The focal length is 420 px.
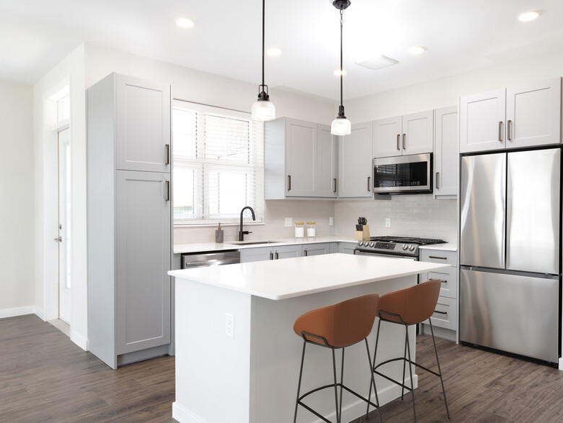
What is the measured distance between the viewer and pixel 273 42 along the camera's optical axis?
12.3 ft

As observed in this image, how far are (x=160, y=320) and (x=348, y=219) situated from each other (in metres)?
3.11

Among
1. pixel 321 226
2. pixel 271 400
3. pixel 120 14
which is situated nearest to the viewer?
pixel 271 400

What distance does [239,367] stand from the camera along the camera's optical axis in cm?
216

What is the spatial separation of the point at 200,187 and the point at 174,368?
200cm

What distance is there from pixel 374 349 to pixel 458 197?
195 cm

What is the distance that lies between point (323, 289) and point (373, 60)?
296 centimetres

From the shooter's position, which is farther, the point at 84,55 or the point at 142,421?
the point at 84,55

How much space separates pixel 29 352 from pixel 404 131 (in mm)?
4390

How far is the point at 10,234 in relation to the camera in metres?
5.08

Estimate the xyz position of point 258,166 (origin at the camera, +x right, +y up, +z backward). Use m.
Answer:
(-0.28, 0.56, -5.27)

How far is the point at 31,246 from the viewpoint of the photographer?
5.23 metres

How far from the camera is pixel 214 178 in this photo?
4837mm

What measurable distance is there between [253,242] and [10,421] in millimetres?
2778

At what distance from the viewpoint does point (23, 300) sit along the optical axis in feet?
17.0

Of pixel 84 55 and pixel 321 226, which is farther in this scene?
pixel 321 226

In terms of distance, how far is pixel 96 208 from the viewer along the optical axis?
145 inches

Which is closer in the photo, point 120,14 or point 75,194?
point 120,14

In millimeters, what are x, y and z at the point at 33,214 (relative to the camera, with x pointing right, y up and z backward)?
(-3051, -40, -5260)

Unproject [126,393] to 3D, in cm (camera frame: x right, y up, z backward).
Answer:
(-109, -127, -298)

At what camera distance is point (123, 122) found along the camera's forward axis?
3458 mm

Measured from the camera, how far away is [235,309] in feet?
7.20

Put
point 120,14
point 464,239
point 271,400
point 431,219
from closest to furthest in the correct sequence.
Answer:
point 271,400
point 120,14
point 464,239
point 431,219
